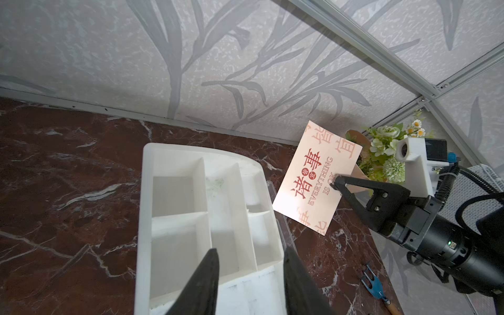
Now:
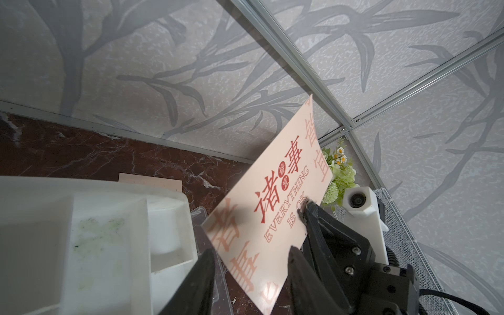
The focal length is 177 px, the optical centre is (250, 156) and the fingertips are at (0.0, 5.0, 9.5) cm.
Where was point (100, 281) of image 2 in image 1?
[216, 215]
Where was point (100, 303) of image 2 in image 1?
[218, 228]
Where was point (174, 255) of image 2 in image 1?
[256, 207]
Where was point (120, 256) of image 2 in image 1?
[224, 202]
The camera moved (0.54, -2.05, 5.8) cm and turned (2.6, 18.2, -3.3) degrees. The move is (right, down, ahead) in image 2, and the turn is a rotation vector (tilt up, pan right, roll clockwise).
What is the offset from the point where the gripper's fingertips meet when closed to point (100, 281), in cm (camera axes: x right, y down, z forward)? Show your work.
Same point in image 1: (216, 215)
Lens distortion: small
Without the rotation = (216, 215) rotated by (-2.6, -18.2, 3.3) degrees = (146, 228)
Disparity in y = 228 - 281 = -53 px
Pixels from centre = 228 - 156 = 72 px
Depth = (focal length * move down - pixels from centre * move ahead) / disparity = (177 * (-2.05) - 72 * 5.8) / (-53) = (-362.85 - 417.6) / (-53) = -780.45 / (-53) = 14.7 cm
Right of the camera: about -12.6 cm
Down from the camera: about 9.7 cm
From the fingertips = (right, down, depth) - fingertips = (-12.6, 9.7, 14.7) - (0.0, 5.0, 9.5) = (-12.6, 4.7, 5.2) cm
Would closing now pinch that exact spot? no
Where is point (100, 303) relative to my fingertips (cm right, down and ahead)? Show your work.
Same point in image 1: (218, 228)
Lens distortion: small
Without the rotation = (218, 228) rotated by (-2.6, -18.2, 3.3) degrees = (147, 243)
Disparity in y = 243 - 303 = -60 px
Pixels from centre = 243 - 156 = 87 px
Depth = (focal length * move down - pixels from centre * move ahead) / disparity = (177 * (-2.05) - 87 * 5.8) / (-60) = (-362.85 - 504.6) / (-60) = -867.45 / (-60) = 14.5 cm
Right of the camera: about -12.4 cm
Down from the camera: about 11.3 cm
From the fingertips = (right, down, depth) - fingertips = (-12.4, 11.3, 14.5) - (0.0, 5.0, 9.5) = (-12.4, 6.3, 5.0) cm
Would closing now pinch that exact spot? no
